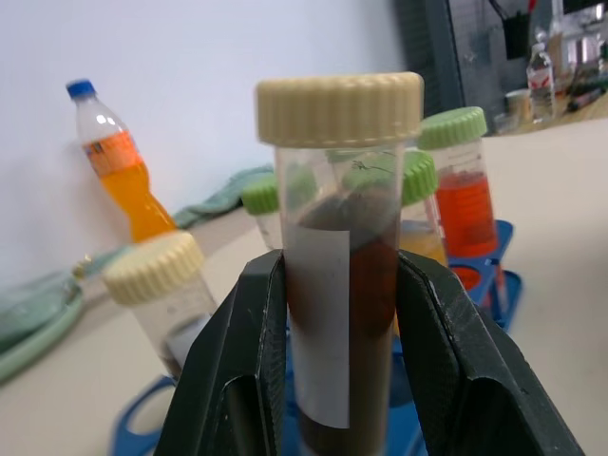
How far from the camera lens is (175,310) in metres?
0.136

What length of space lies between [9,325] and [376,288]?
0.407m

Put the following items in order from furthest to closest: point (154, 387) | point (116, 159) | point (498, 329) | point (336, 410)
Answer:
1. point (116, 159)
2. point (154, 387)
3. point (336, 410)
4. point (498, 329)

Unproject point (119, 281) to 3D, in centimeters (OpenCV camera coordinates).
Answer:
(-6.2, 1.8, 12.6)

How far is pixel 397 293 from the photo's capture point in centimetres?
9.0

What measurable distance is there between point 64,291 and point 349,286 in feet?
1.355

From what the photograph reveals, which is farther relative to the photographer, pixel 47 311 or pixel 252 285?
pixel 47 311

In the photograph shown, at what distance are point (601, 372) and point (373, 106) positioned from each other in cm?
18.0

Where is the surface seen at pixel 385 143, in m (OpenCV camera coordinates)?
(0.015, -0.016, 0.070)

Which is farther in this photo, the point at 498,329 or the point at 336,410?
the point at 336,410

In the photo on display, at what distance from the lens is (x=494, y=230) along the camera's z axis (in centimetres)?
20.6

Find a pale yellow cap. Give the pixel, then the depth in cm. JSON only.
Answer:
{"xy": [340, 112], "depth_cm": 6.6}

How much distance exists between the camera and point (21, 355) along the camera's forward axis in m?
0.341

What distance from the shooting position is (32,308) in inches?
14.20

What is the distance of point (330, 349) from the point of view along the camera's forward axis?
0.086 meters

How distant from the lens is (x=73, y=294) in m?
0.409

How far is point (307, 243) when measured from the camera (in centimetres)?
7.9
